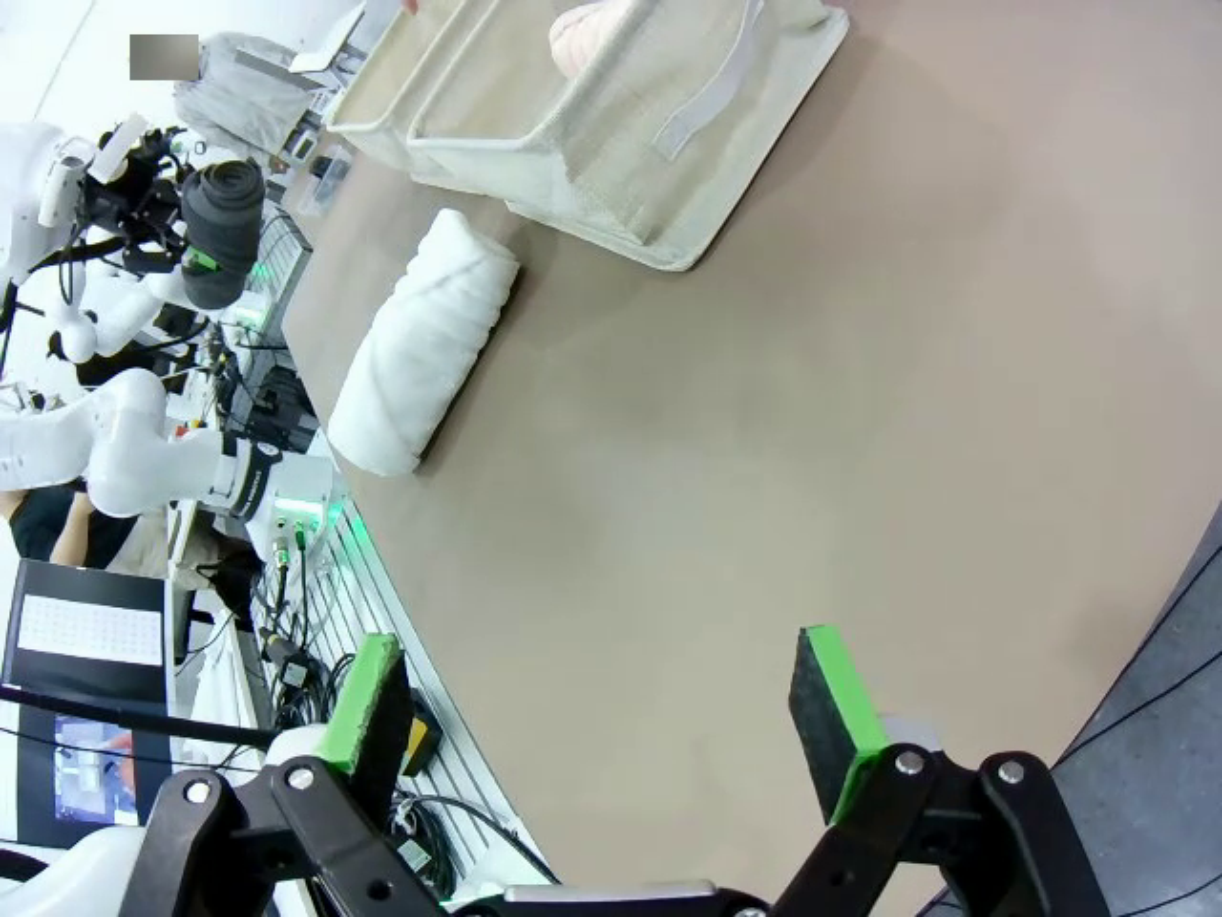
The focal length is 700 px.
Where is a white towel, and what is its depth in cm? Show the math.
Location: (421, 344)
Endpoints: (372, 319), (469, 374)
Size in the image = sqrt((469 - 372)^2 + (374 - 319)^2) = 112 px
True size ≈ 9.0 cm
Distance = focal length * true size / size in the image = 700 * 9.0 / 112 = 56.2 cm
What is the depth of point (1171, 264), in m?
0.21
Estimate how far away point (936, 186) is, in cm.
30.2
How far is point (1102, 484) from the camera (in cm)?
22.1
